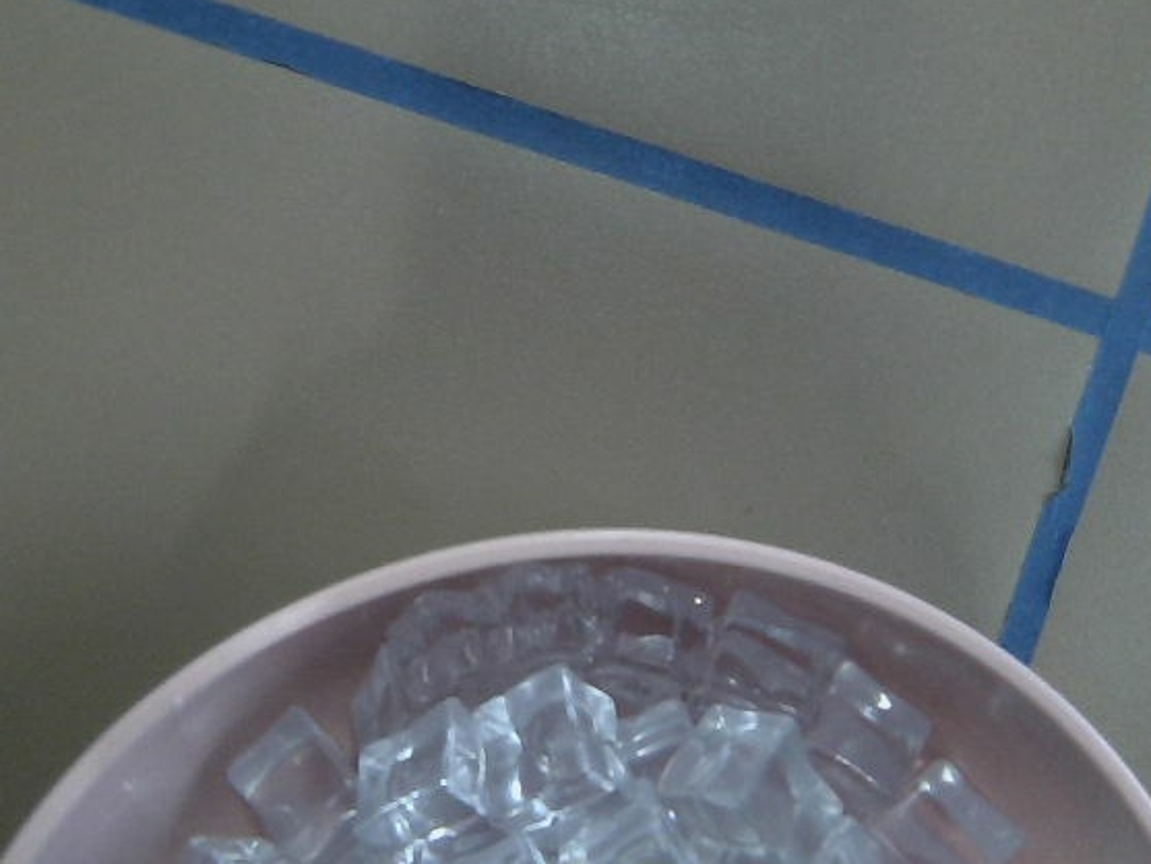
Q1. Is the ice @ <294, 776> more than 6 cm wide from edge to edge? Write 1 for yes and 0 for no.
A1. 0

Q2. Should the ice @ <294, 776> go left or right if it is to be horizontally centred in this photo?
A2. Right.

